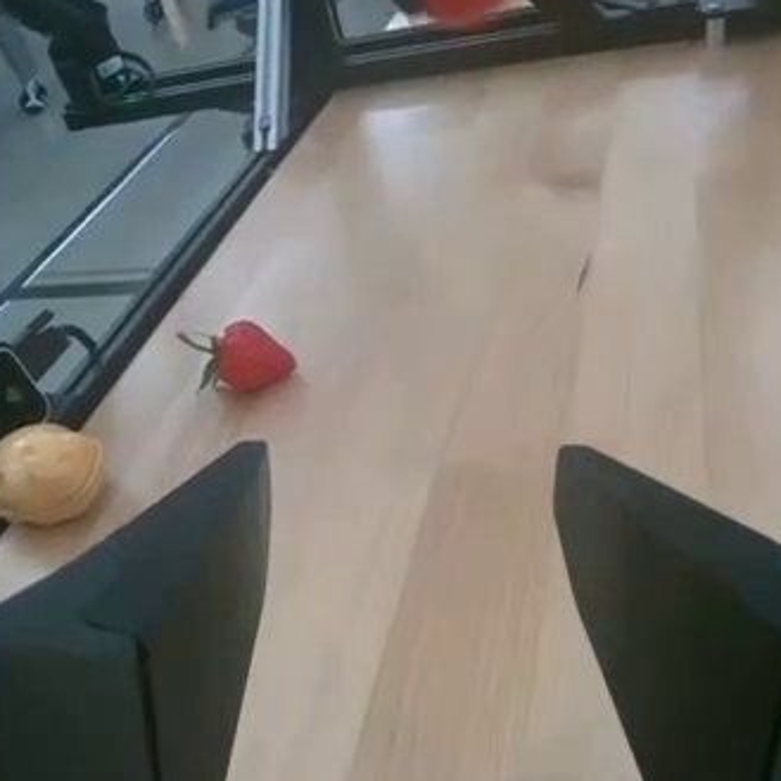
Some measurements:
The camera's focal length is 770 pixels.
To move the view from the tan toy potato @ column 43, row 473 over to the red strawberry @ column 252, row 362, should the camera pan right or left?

right

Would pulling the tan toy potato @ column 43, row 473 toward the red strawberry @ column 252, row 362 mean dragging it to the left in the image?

no

